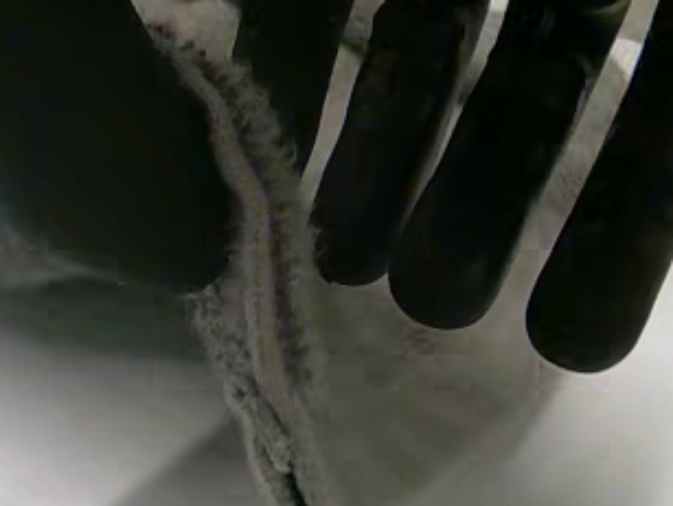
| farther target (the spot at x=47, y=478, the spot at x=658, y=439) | spot at x=658, y=439 |
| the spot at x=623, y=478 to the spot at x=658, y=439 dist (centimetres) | 2.7 |
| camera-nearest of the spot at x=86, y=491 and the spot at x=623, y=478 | spot at x=86, y=491 |
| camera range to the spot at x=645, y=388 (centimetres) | 32.4 |
